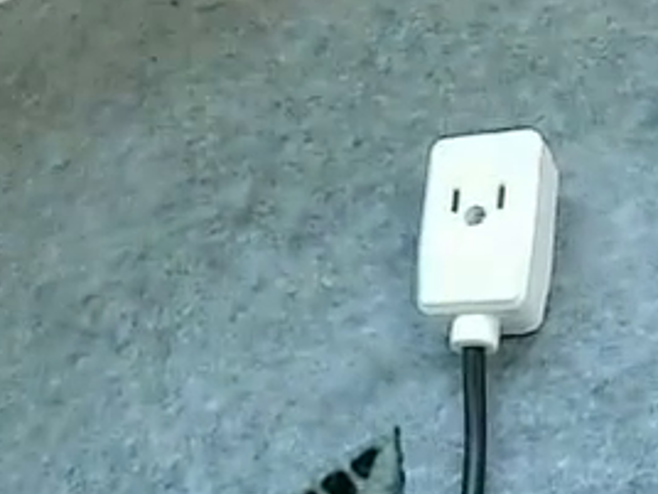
Check the photo: how much farther is the spot at pixel (276,180) than the spot at pixel (507,423)? Answer in a sentence. Taking the spot at pixel (507,423) as the reference, the spot at pixel (276,180) is farther away by 79 millimetres.
Check the photo: how much farther is the spot at pixel (254,232) than the spot at pixel (261,433)? Answer in a sentence. Taking the spot at pixel (261,433) as the reference, the spot at pixel (254,232) is farther away by 44 millimetres.
Check the photo: how much farther is the spot at pixel (82,406) than the white outlet socket at (484,222)? Answer in a sentence. Taking the white outlet socket at (484,222) as the reference, the spot at pixel (82,406) is farther away by 41 millimetres.
depth from camera for the spot at pixel (42,357)
Answer in a sentence. The camera is separated from the spot at pixel (42,357) by 320 millimetres.
What's the straight distance from the spot at pixel (42,357) over to the white outlet socket at (484,222)? Answer in a sentence. The spot at pixel (42,357) and the white outlet socket at (484,222) are 135 millimetres apart.
